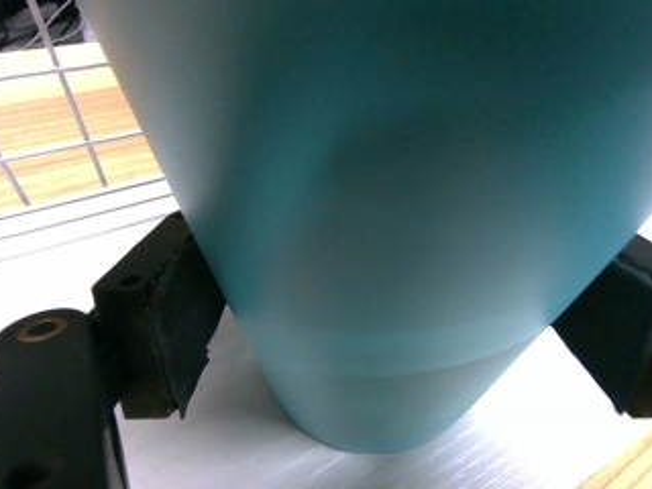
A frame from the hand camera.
Q: distance from pixel (329, 453) to pixel (251, 465) in cm?
A: 1.9 centimeters.
Q: distance from pixel (58, 141) to pixel (251, 439) in cm?
A: 16.6 centimeters.
Q: distance from pixel (612, 302) to pixel (37, 129) in cm?
A: 23.4 centimeters.
Q: Is it more than 12 centimeters from the camera to pixel (612, 302)?
A: No.
Q: Range to pixel (329, 453) in cm?
A: 11.2 centimeters.
